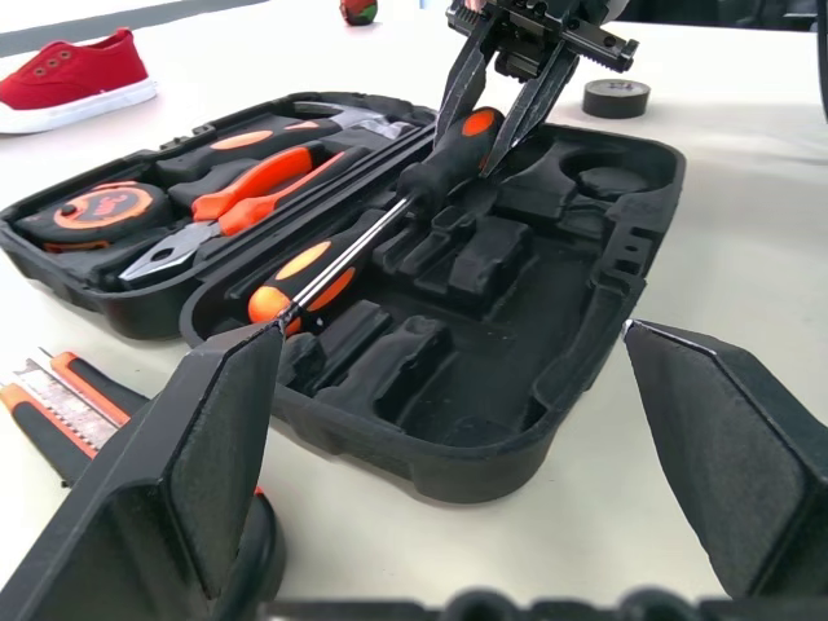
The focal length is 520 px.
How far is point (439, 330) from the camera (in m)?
0.186
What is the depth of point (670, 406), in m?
0.086
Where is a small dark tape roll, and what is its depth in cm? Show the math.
Location: (616, 97)
Edge pixels: (582, 98), (647, 98)
Size in pixels = 647 - 582 = 65 px
Real size ≈ 5.0 cm
Distance = focal length × real size / size in pixels = 520 × 5.0 / 65 = 40.0 cm
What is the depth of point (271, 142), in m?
0.318
